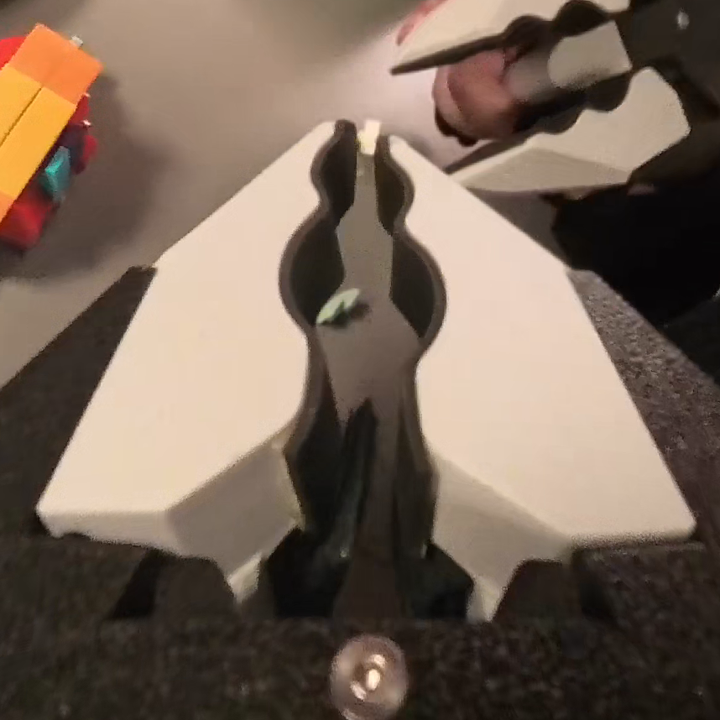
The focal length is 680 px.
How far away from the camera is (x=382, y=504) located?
0.199m

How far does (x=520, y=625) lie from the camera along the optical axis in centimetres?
5.9

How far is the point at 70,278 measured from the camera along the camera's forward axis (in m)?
0.160

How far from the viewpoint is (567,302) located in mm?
91

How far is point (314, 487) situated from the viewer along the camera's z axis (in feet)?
0.622

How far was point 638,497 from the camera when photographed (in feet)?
0.233

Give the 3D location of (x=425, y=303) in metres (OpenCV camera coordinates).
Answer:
(0.010, -0.009, 0.098)

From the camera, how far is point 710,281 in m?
0.316

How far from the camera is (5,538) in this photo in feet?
0.222

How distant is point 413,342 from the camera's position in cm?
23.6
